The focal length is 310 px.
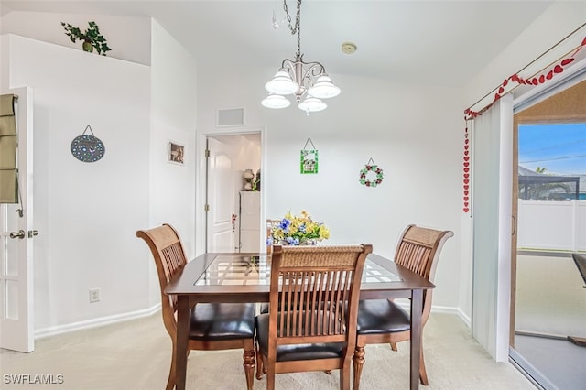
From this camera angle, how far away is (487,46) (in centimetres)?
235

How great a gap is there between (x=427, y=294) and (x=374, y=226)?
1536mm

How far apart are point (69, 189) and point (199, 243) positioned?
1602 mm

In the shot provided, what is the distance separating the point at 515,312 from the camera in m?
2.41

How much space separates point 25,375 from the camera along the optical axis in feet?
6.82

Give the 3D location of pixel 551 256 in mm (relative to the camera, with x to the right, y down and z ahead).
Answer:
(1863, 445, 2205)

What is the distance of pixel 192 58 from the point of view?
3793 millimetres

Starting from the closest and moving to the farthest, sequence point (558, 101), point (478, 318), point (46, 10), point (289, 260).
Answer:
point (289, 260)
point (558, 101)
point (478, 318)
point (46, 10)

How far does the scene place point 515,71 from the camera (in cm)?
219

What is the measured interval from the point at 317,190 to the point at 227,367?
6.69 ft

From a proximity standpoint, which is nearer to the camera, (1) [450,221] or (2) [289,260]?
(2) [289,260]

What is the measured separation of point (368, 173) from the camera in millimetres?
3451

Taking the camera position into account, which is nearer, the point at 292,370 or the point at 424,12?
the point at 292,370

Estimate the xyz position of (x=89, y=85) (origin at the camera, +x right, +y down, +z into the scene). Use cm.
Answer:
(-188, -101, 283)

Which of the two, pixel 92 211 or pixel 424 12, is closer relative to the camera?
pixel 424 12

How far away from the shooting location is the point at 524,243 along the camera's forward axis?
239 centimetres

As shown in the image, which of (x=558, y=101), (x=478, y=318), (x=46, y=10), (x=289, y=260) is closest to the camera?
(x=289, y=260)

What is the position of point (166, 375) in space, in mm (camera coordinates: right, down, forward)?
(-864, 1232, 2086)

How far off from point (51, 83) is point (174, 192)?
4.81 ft

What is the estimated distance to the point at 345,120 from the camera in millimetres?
3512

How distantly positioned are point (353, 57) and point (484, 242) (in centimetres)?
205

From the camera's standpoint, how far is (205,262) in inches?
88.4

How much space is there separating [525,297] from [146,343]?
304cm
